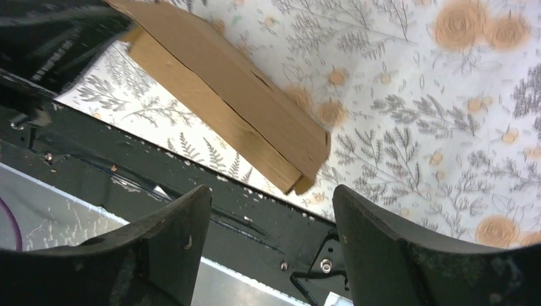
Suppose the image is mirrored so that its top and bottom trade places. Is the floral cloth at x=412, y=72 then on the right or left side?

right

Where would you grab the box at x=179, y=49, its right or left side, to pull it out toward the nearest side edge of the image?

left

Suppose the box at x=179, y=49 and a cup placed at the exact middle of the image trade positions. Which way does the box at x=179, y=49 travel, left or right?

right

